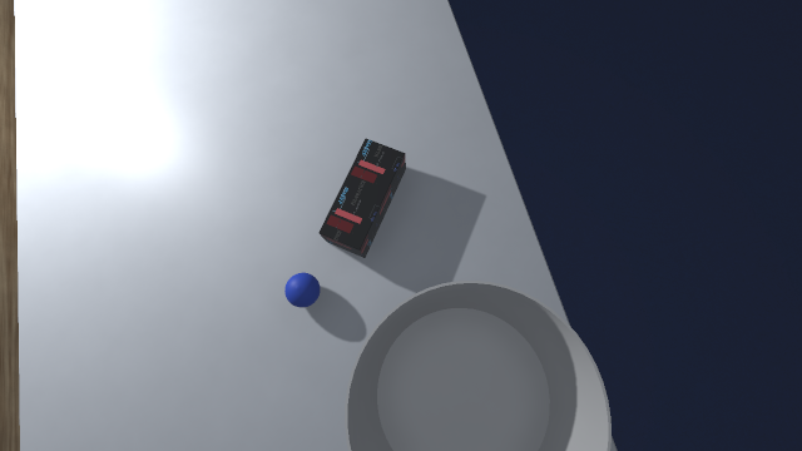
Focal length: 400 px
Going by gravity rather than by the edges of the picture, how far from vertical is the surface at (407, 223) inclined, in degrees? 90
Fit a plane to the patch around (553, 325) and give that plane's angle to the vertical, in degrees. 3
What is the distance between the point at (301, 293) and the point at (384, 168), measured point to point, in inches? 6.7
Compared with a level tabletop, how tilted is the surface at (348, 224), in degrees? 0
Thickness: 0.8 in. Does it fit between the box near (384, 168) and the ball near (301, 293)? Yes
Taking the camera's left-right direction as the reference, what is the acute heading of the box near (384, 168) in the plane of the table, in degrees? 67
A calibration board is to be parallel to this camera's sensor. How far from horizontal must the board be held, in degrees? 15
